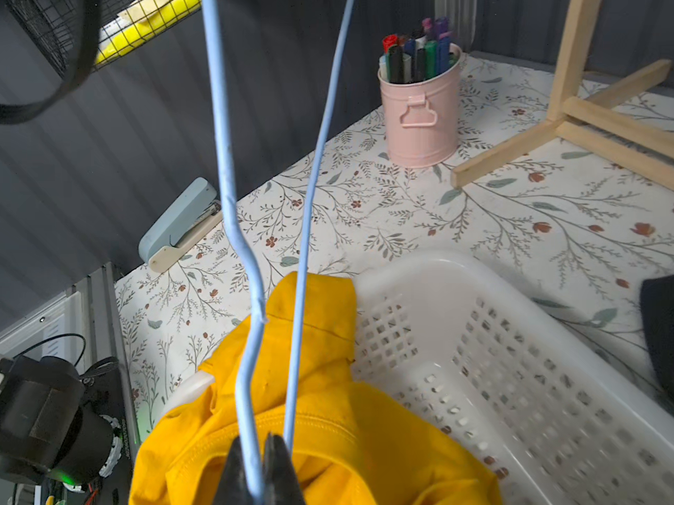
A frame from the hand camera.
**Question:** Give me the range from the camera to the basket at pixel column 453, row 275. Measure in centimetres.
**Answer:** Approx. 28.4 centimetres.

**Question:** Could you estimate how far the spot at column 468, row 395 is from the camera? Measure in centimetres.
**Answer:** Approx. 31.4 centimetres.

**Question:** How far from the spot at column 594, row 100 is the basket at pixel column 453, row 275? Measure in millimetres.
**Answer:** Approx. 344 millimetres.

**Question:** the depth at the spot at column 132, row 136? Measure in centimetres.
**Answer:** Approx. 46.4 centimetres.

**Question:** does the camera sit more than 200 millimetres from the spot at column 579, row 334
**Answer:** Yep.

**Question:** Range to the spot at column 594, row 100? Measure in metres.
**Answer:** Approx. 0.488 metres.

